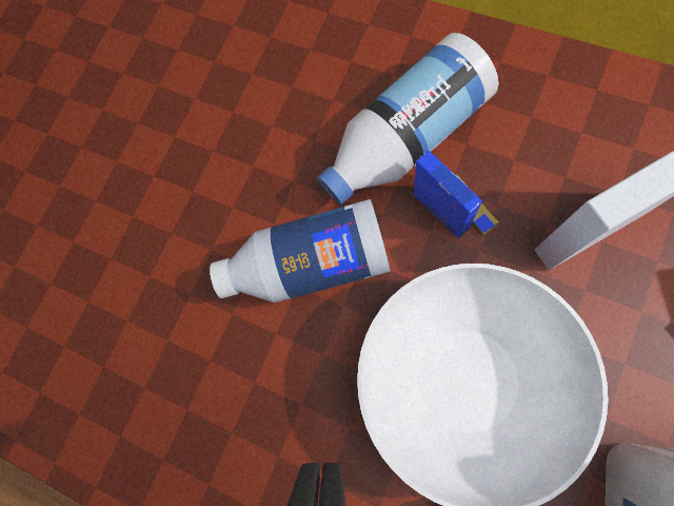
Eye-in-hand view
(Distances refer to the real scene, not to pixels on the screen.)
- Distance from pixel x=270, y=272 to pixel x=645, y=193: 245 mm
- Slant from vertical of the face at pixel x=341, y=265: 47 degrees
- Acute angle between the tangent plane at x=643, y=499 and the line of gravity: 0 degrees
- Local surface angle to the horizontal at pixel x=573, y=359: 63 degrees
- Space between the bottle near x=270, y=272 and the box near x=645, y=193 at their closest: 118 mm
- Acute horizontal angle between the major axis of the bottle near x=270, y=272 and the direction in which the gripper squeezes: 13 degrees
